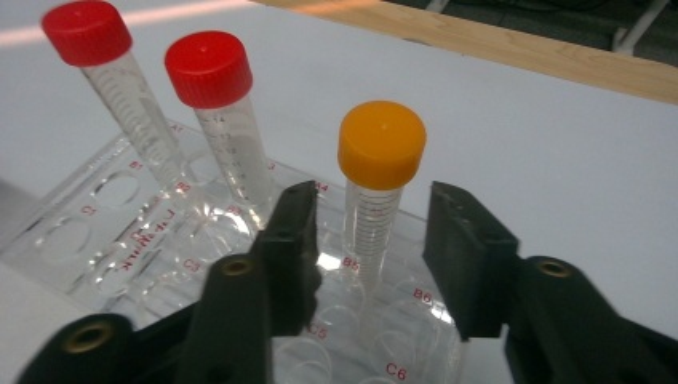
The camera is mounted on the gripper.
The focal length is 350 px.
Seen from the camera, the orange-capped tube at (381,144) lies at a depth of 3.1 inches.
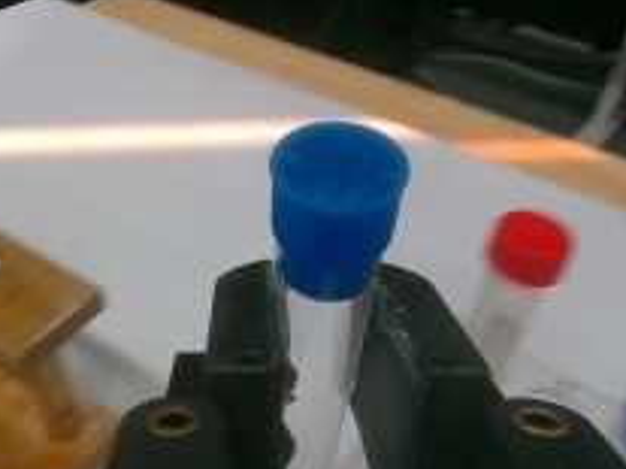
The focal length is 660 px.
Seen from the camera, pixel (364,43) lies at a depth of 65.9 inches.
